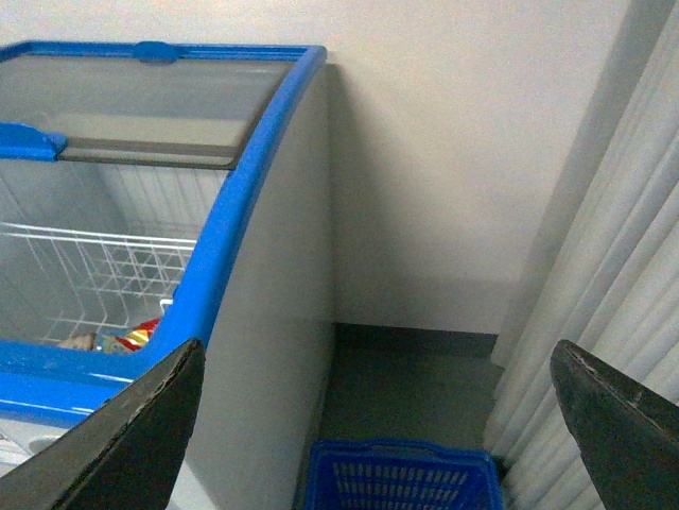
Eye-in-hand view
how far apart the surface at x=33, y=408 and the surface at x=642, y=346
Measure in cm. -> 55.6 cm
Using depth, how far is the surface at x=77, y=215 from the surface at x=541, y=186 (cm)? -> 84.2 cm
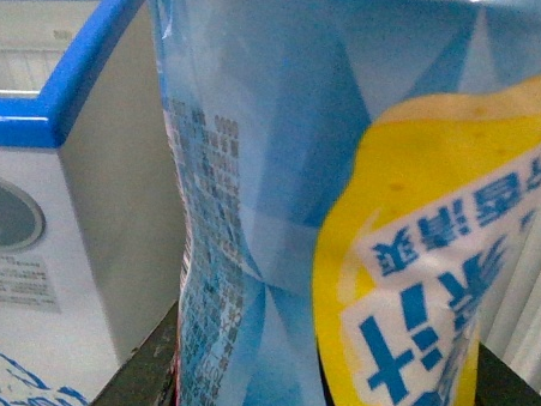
how far apart the surface at x=428, y=188 and the surface at x=36, y=311
Measure in cm. -> 42.0 cm
Using depth, how far is the surface at x=112, y=388 from the surface at x=66, y=174 (cm)? -> 28.6 cm
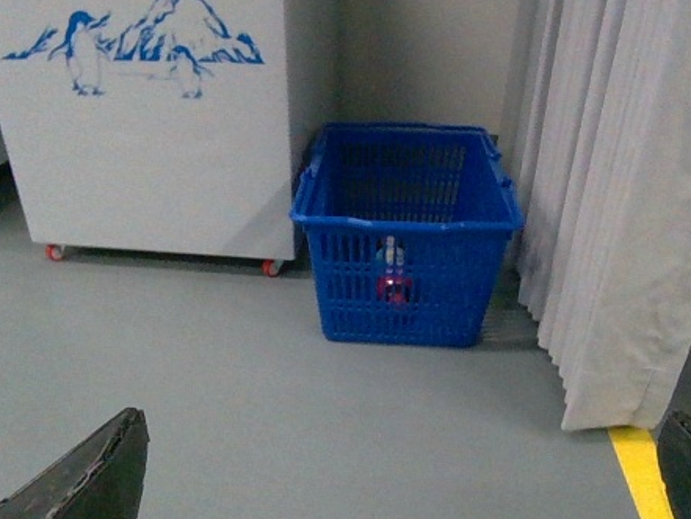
how far apart the surface at x=285, y=265 and the surface at x=690, y=463
Measure in cm. -> 115.8 cm
Using depth, how far is the surface at x=285, y=88 from the surface at x=591, y=33 (cm)? -> 44.3 cm
